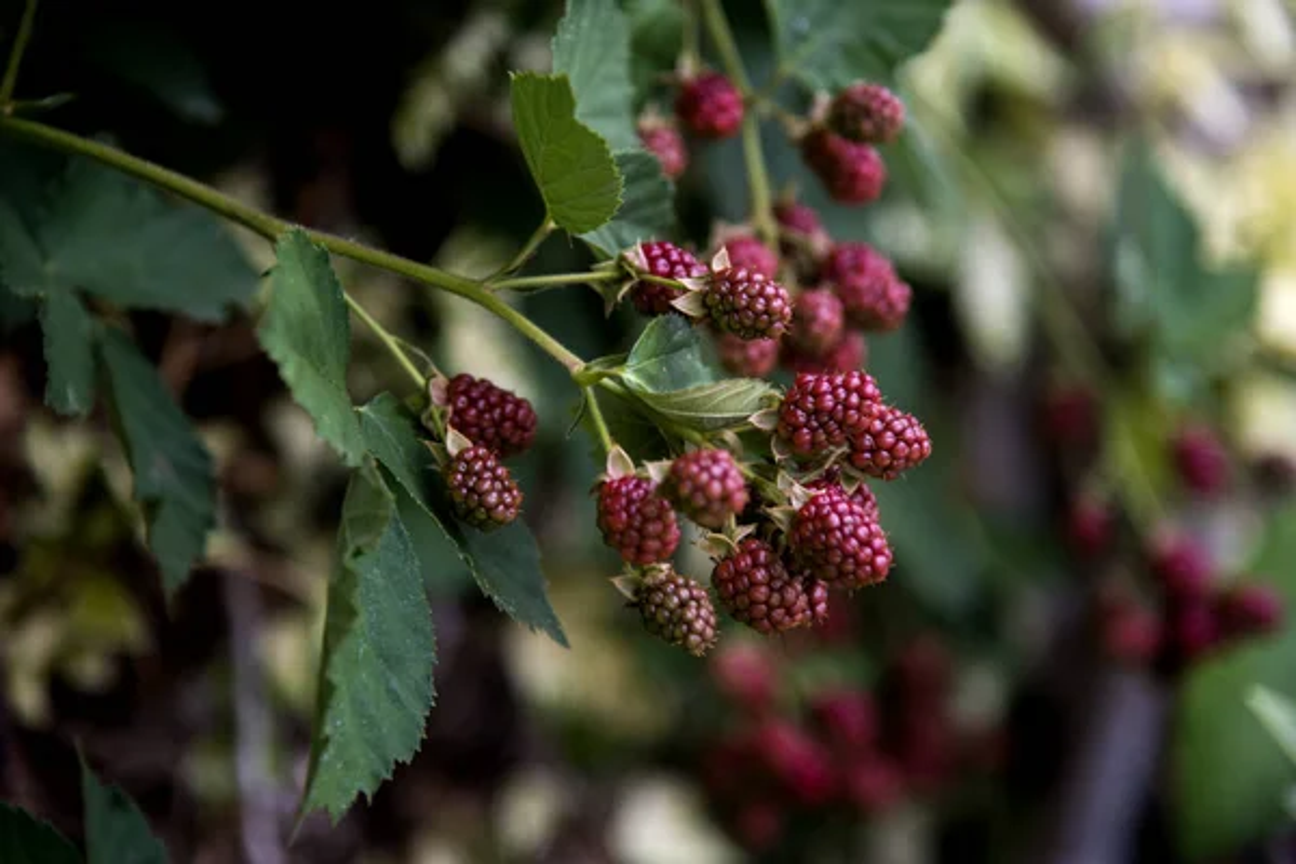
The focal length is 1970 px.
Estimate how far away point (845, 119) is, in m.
0.355
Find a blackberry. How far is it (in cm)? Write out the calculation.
Position in the image: (761, 590)
Endpoints: (724, 558), (806, 625)
Size in the image = √((806 - 724)² + (625 - 558)²) = 106 px
Real size ≈ 1.6 cm
Distance = focal length · real size / size in the image = 1970 · 1.6 / 106 = 29.7 cm
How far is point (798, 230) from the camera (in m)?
0.367
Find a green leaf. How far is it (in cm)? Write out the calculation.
Position in the image: (368, 655)
Endpoints: (338, 819), (376, 469)
Size in the image = √((376 - 338)² + (819 - 469)²) = 352 px
Real size ≈ 5.1 cm
Distance = focal length · real size / size in the image = 1970 · 5.1 / 352 = 28.5 cm
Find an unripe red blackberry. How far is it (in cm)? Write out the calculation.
Position in the image: (826, 411)
Endpoints: (778, 435), (875, 383)
Size in the image = √((875 - 778)² + (435 - 383)²) = 110 px
Real size ≈ 1.6 cm
Distance = focal length · real size / size in the image = 1970 · 1.6 / 110 = 28.7 cm
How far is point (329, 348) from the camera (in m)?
0.289
